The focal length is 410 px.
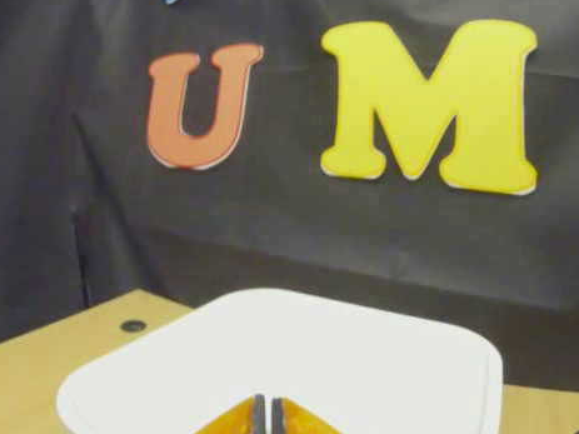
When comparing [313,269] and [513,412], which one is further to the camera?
[313,269]

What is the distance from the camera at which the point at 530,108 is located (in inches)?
19.24

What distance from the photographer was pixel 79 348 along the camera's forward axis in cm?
64.1

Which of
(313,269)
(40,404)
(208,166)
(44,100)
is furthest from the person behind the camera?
(44,100)

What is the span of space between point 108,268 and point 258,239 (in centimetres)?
53.6

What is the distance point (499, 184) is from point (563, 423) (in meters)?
0.432

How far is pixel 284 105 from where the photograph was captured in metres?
0.711

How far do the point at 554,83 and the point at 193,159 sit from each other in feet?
2.336

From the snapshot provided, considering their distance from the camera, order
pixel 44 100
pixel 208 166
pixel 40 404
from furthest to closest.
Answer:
1. pixel 44 100
2. pixel 208 166
3. pixel 40 404

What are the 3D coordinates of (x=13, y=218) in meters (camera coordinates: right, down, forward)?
(-0.750, -0.008, 0.900)

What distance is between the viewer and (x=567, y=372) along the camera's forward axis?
1.609ft

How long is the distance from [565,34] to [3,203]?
1294 mm

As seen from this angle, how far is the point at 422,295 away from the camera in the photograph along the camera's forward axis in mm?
620

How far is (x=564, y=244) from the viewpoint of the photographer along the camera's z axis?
48.3 cm

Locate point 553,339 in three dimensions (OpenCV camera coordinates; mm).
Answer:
(419, 210, 502)

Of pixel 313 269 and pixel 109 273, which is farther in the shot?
pixel 109 273

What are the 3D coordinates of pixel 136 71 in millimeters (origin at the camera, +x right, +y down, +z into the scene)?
(-384, -426, 908)

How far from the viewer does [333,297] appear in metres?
0.709

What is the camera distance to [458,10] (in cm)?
51.7

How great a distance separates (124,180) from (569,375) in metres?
1.080

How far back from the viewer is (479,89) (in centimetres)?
52.5

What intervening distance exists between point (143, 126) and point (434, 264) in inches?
29.25
